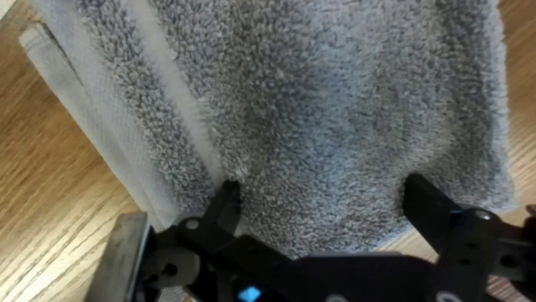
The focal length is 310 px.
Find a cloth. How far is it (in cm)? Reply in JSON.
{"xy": [335, 105], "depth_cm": 14.1}
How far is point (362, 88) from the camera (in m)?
0.141
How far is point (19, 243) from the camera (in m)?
0.166
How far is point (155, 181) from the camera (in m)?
0.149
